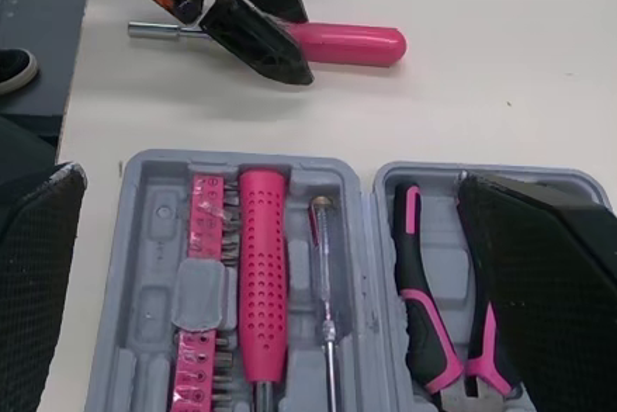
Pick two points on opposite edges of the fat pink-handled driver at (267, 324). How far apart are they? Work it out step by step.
Real span ≈ 2.0 cm
Edges: (239, 324), (286, 324)
Span in the image = 286 - 239 = 47 px
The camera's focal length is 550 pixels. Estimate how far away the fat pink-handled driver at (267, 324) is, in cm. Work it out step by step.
Distance from the camera = focal length × real span / span in the image = 550 × 2.0 / 47 = 23.4 cm
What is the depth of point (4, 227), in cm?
6.9
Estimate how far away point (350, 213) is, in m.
0.27
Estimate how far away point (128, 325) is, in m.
0.25
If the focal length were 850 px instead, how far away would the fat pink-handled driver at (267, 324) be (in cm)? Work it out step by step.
Distance from the camera = focal length × real span / span in the image = 850 × 2.0 / 47 = 36.2 cm
